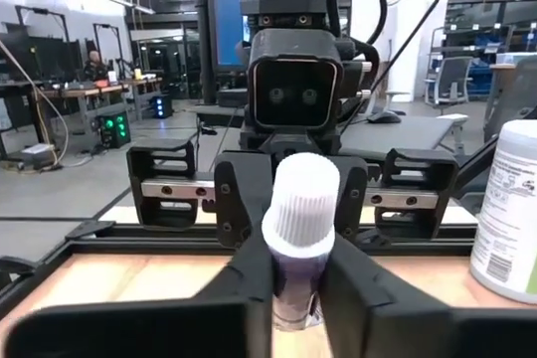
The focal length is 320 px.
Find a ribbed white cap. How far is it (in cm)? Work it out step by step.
Location: (299, 214)
Edge pixels: (296, 247), (306, 153)
Size in pixels = √((306 − 296)² + (247 − 153)²) = 95 px
Physical size ≈ 2.4 cm
Distance from the camera = focal length × physical size / size in pixels = 320 × 2.4 / 95 = 8.1 cm
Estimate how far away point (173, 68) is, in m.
5.83
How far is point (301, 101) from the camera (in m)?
0.18
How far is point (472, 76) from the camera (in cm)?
521.2
